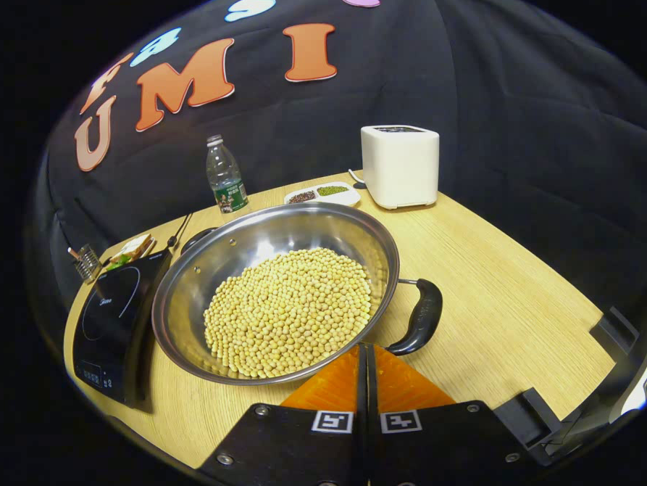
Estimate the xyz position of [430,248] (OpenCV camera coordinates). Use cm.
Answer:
(14.3, 0.8, 28.9)

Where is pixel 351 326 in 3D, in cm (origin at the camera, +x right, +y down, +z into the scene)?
(2.2, 8.3, 19.0)

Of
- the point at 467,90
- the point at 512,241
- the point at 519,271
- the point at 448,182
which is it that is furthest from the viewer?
the point at 448,182

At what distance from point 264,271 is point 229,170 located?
21.4 centimetres

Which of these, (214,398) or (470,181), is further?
(470,181)

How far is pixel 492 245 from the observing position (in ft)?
0.868

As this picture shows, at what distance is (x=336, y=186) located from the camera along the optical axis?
0.520m

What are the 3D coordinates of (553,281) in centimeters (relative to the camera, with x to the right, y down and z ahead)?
(27.7, 5.4, 17.6)

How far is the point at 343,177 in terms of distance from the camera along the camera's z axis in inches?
24.15

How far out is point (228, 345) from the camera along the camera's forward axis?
194 mm

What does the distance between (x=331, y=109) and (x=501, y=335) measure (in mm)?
721

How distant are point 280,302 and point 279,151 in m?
0.562

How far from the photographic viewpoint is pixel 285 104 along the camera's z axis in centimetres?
55.8

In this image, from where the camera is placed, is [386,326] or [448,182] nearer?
[386,326]

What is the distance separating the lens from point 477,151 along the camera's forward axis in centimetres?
61.4

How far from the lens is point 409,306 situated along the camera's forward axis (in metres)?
0.216

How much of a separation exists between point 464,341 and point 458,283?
0.084 metres

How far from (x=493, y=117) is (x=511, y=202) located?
33.1 centimetres

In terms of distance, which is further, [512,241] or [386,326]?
[512,241]

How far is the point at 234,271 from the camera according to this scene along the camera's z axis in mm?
290

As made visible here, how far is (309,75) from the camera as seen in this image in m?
0.511

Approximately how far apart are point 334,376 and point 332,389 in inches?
0.46

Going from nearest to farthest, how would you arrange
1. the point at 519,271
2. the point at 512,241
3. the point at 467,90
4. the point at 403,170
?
1. the point at 519,271
2. the point at 512,241
3. the point at 403,170
4. the point at 467,90
